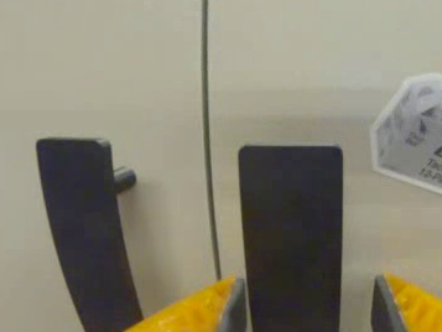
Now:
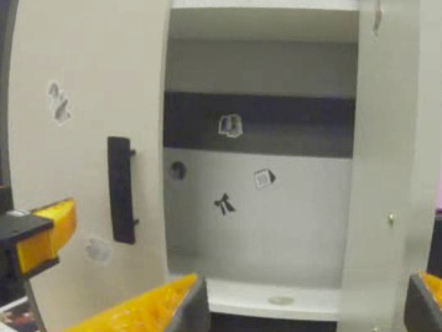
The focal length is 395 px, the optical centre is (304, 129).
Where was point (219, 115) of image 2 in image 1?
hidden
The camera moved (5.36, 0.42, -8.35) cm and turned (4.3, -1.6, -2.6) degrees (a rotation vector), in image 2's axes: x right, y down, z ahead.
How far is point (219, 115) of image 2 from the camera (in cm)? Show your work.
In image 1: hidden, so can't triangulate
Depth by eye ~ 43.4 cm
